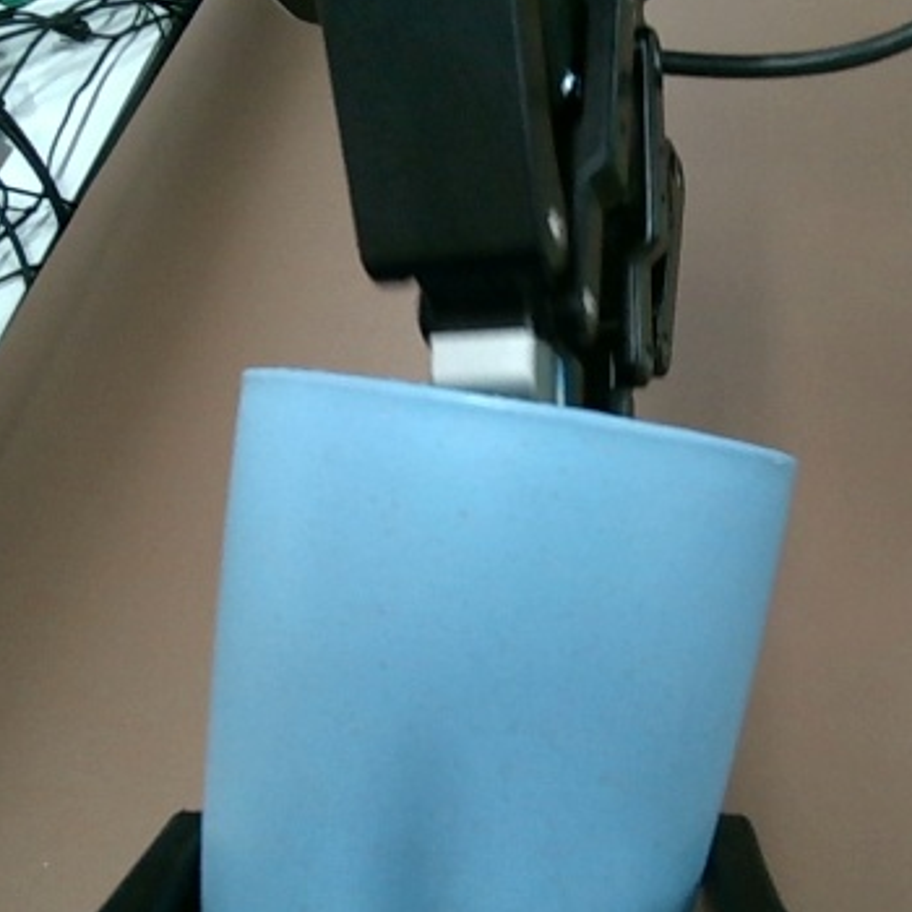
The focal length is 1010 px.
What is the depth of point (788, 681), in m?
0.543
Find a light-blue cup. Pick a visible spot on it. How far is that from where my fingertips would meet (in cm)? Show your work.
Where the fingertips would meet: pixel (460, 851), depth ≈ 16.4 cm
Light-blue cup: pixel (496, 603), depth ≈ 15.3 cm
Ahead = object depth − fingertip depth = 15.3 − 16.4 = -1.1 cm
Right of the fingertips ≈ 0.6 cm
Down from the fingertips ≈ -4.2 cm
Straight-line distance = √(ahead² + right² + down²) = √((-1.1)² + 0.6² + (-4.2)²) = 4.4 cm
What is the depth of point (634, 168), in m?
0.183
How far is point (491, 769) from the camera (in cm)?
15.8
